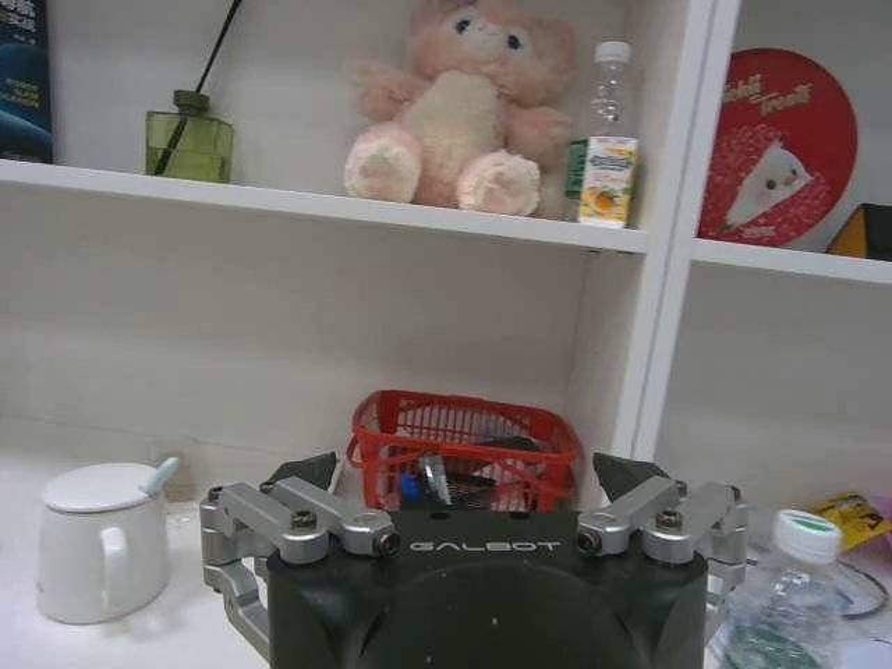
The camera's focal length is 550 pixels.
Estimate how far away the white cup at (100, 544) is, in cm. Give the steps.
Actual size: about 11.8 cm
Edges: (95, 466), (106, 619)
Size in the image = sqrt((106 - 95)^2 + (619 - 466)^2) = 153 px
Depth = focal length * actual size / size in the image = 550 * 11.8 / 153 = 42.4 cm
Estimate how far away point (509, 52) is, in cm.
56.9
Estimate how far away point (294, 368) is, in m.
0.737
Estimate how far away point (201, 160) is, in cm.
65.8
